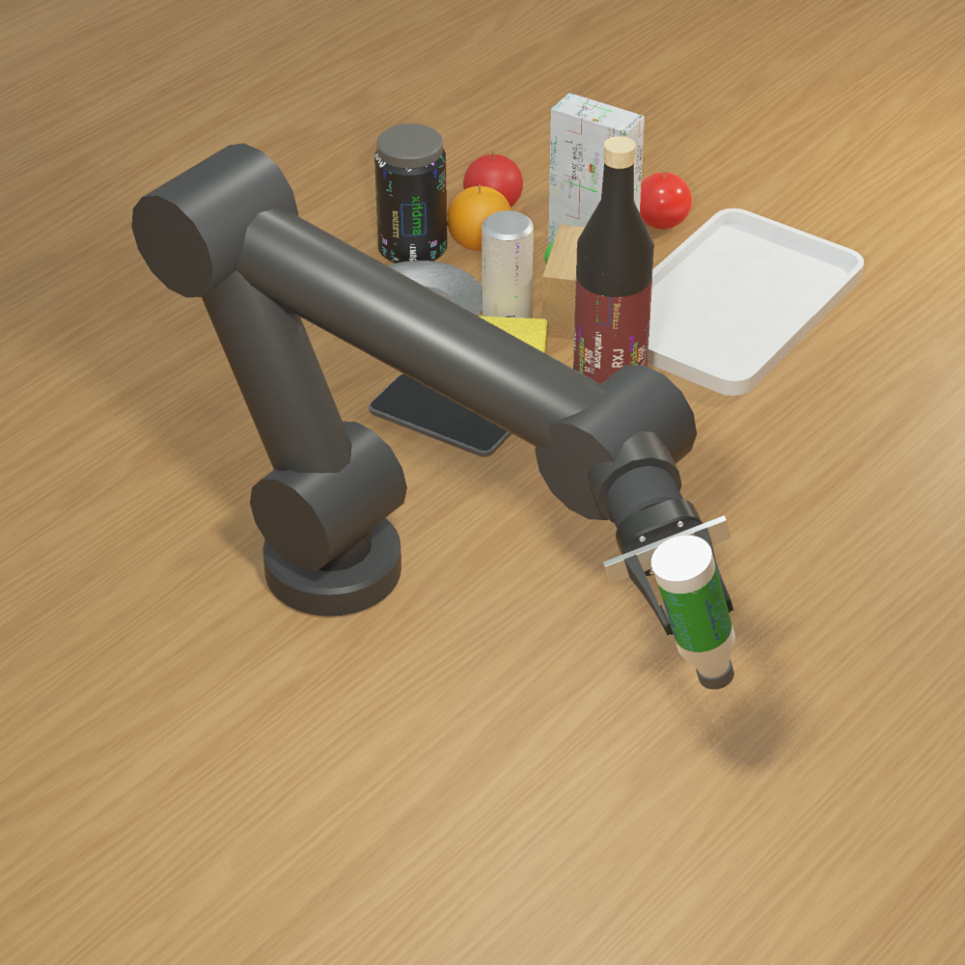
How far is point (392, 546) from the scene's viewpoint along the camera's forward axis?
2133 millimetres

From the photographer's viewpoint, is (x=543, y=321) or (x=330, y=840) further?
(x=543, y=321)

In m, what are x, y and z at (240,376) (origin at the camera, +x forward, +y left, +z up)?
(2.022, 0.214, 0.094)

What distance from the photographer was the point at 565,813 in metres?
1.929

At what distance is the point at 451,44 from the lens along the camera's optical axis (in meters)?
2.913

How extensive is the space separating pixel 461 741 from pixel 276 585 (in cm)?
24.9

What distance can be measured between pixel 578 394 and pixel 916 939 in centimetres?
53.6

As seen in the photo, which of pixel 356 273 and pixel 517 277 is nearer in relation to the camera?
pixel 356 273

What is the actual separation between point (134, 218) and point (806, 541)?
0.708 m

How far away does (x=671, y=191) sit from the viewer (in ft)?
8.377

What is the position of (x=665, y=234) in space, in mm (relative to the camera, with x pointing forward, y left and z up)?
(2585, -207, 280)

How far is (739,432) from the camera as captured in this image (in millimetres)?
2315

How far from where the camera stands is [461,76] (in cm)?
285.2

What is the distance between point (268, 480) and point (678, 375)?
533 millimetres

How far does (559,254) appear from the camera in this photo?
7.943 ft

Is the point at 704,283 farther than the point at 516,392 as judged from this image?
Yes

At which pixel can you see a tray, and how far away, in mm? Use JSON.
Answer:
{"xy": [743, 298], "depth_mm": 2486}

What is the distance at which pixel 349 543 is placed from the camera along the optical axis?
207.3 centimetres

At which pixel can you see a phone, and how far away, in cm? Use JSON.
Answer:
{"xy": [436, 417], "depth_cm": 232.2}
